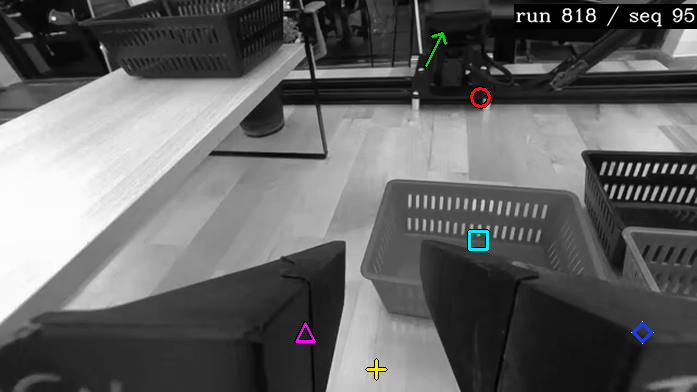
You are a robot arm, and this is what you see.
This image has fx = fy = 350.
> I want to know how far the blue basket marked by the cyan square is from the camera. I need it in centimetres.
32.5 centimetres.
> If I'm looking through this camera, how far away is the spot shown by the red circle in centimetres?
54.6 centimetres.
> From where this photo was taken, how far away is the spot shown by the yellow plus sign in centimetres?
25.8 centimetres.
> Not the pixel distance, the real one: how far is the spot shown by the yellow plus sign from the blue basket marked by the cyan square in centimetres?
14.9 centimetres.
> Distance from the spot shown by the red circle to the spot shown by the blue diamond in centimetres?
56.1 centimetres.
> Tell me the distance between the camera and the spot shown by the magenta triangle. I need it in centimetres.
6.2 centimetres.
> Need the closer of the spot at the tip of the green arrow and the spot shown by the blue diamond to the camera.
The spot shown by the blue diamond.
